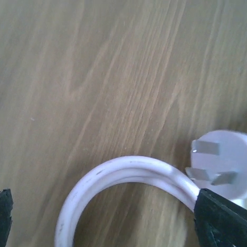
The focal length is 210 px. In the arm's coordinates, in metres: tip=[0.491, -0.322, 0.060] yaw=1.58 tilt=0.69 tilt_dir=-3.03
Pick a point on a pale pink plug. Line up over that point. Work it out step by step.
Pale pink plug: pixel (230, 169)
Where the gripper would land: (107, 196)
Gap right in the image ~ 0.061 m
Gap up in the image ~ 0.014 m
Image right, in the arm's axes = (cos(yaw), sin(yaw)) = (cos(1.58), sin(1.58)) = (-0.009, 1.000)
Image up, in the arm's axes = (-sin(yaw), cos(yaw)) = (-1.000, -0.009)
Move = gap right * image right + gap up * image up = 0.061 * (-0.009, 1.000) + 0.014 * (-1.000, -0.009) = (-0.015, 0.061) m
Goal = tip + move = (0.491, -0.322) + (-0.015, 0.061) = (0.476, -0.261) m
Distance to move = sqrt((-0.015)**2 + 0.061**2) = 0.063 m
Lined up already (within 0.02 m)? 0.063 >= 0.02, so no
